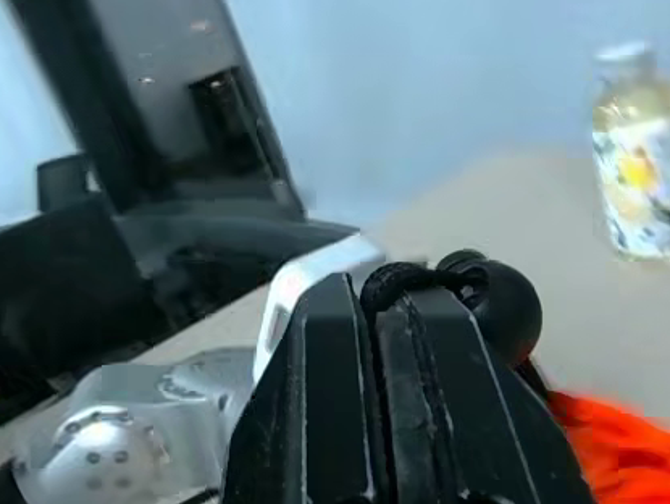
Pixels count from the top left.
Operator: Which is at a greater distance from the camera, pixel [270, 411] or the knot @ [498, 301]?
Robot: I think the knot @ [498, 301].
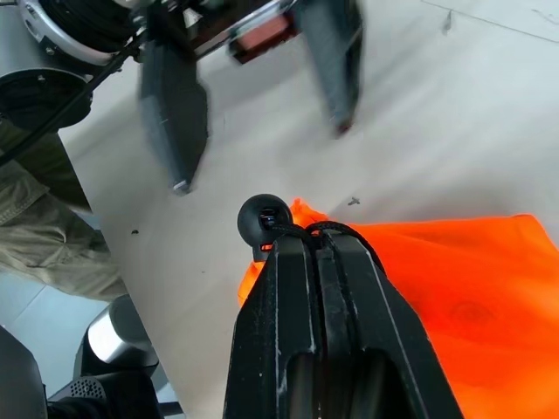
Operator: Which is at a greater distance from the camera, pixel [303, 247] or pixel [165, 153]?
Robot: I think pixel [165, 153].
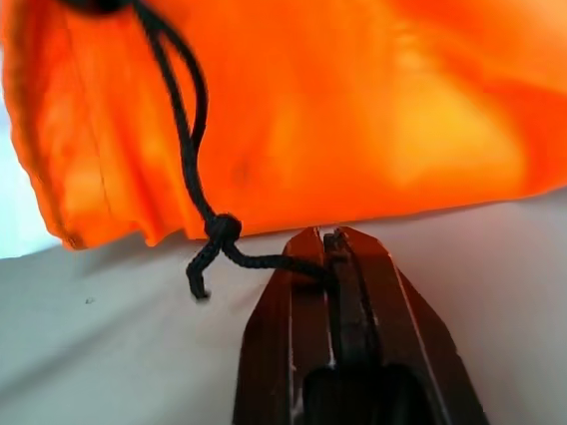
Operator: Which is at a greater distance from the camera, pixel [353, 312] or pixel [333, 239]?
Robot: I think pixel [333, 239].
